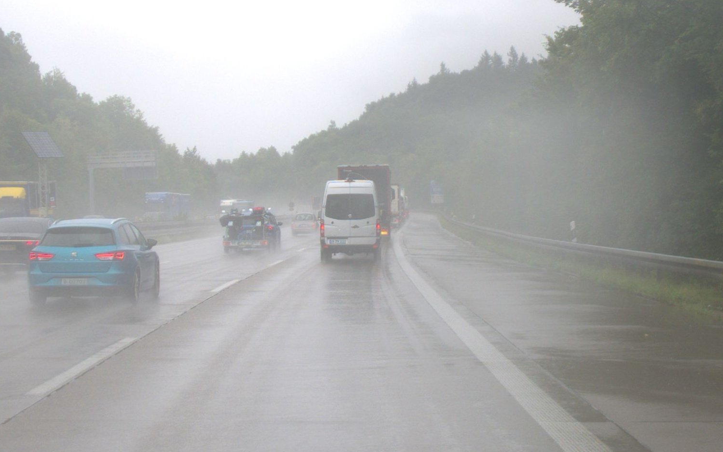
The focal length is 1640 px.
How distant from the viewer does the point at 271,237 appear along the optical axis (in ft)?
204

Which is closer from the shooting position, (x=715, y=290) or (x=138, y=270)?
(x=715, y=290)

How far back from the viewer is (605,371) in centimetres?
2339

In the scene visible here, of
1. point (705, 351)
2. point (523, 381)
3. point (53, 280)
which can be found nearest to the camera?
point (523, 381)

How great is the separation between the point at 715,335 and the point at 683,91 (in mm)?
3397

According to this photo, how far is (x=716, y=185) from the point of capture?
913 inches

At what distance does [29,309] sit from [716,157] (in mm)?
10156

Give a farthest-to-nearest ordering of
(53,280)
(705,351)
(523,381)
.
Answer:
(53,280)
(705,351)
(523,381)

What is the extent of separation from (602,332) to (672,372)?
43.5 inches

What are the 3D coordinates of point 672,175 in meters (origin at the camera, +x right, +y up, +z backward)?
(4.37, 0.71, -23.24)

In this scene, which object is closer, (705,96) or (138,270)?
(705,96)

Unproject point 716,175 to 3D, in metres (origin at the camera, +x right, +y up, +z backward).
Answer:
(4.98, 0.71, -23.16)

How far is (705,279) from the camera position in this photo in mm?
23132

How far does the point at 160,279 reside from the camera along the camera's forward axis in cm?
2474

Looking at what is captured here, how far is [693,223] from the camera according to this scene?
2325cm

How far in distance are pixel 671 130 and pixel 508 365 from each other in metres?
8.12

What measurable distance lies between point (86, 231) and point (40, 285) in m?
1.05

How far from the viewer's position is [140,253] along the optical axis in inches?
979

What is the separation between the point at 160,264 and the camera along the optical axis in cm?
2479

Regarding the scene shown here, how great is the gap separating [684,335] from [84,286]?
8812mm

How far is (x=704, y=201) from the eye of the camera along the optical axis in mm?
23237

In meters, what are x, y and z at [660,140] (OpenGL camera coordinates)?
(4.22, 1.19, -23.32)
